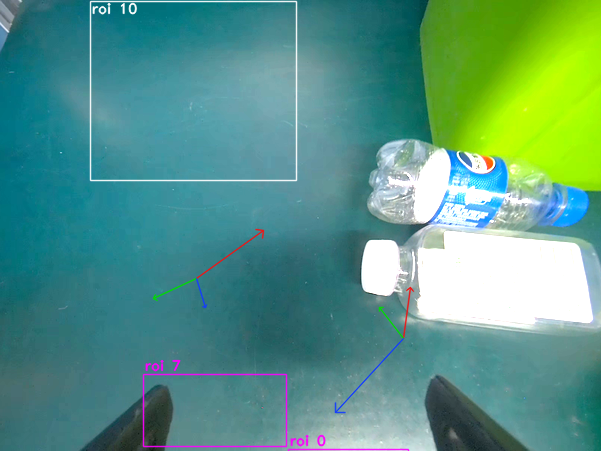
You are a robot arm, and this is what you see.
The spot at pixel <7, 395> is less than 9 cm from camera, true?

No.

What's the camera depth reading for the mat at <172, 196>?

24.8 cm.

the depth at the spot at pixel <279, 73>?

30.4 cm.

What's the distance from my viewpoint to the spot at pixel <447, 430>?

7.5 cm.

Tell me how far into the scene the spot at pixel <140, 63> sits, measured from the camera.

31.5 cm.

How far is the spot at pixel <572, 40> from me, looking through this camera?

13.9 cm.

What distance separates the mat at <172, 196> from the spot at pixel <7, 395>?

19.9 cm.

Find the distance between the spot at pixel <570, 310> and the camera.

16.9 cm.

